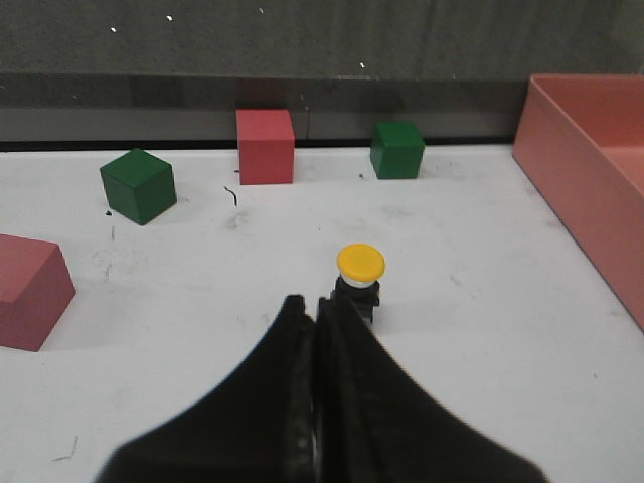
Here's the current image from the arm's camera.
Q: depth from camera for pixel x=294, y=355
[m]
A: 0.09
Q: what's the real distance pixel x=282, y=450 to pixel x=555, y=150
[m]
A: 0.56
Q: Tell me how far into the scene pixel x=40, y=144 sits, measured from the camera. [m]
A: 0.56
Q: Which is farther out, pixel x=453, y=451 or pixel x=462, y=177?
A: pixel x=462, y=177
Q: Pixel x=555, y=150 is less than 0.4 m from camera, true? (Y/N)
A: N
Q: What's the depth to pixel x=254, y=391, in m?
A: 0.08
